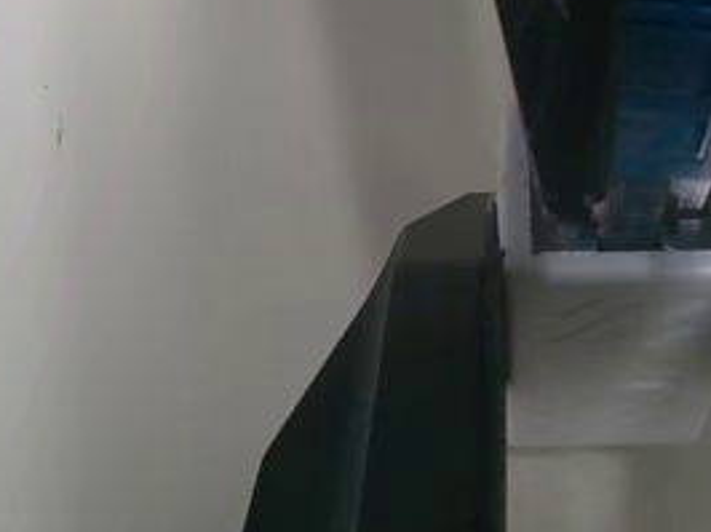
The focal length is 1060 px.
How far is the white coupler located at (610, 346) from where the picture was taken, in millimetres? Depth: 87 mm.
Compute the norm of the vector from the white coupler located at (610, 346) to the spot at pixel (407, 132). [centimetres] About 5.0 cm apart.
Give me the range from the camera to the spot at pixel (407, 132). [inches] The camera is 5.1 in from the spot at pixel (407, 132).
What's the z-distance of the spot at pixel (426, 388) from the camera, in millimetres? Looks like 69 mm.
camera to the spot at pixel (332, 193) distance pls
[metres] Somewhere near 0.128 m.
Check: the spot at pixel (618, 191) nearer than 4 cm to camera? no
